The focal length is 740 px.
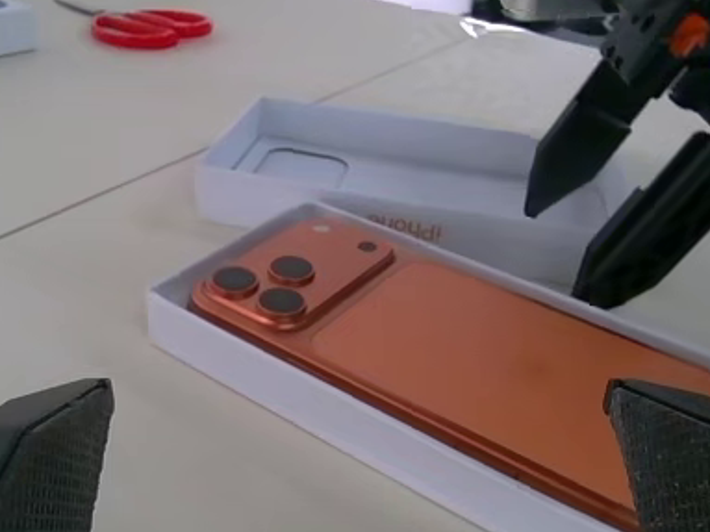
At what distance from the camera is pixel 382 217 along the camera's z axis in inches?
11.86

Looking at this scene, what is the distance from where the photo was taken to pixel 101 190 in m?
0.335

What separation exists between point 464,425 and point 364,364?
0.115 ft

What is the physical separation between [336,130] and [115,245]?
0.133 metres

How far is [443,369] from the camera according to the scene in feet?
0.697

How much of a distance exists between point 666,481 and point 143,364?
0.178 meters

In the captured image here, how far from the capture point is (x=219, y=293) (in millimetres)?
232

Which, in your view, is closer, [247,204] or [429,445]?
[429,445]

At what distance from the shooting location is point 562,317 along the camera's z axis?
0.240 metres

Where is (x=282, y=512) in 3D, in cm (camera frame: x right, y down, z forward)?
(-1.9, 6.4, 18.4)

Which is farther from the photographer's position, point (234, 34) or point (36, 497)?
point (234, 34)

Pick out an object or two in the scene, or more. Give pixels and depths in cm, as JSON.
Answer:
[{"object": "lid", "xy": [367, 171], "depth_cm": 36.6}]

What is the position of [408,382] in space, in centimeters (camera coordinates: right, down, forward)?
(1.5, 3.3, 20.6)

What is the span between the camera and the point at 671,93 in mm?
237

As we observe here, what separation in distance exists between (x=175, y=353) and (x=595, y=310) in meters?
0.136

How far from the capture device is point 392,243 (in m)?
0.274

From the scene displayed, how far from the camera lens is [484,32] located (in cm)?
65.5

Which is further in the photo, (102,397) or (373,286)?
(373,286)
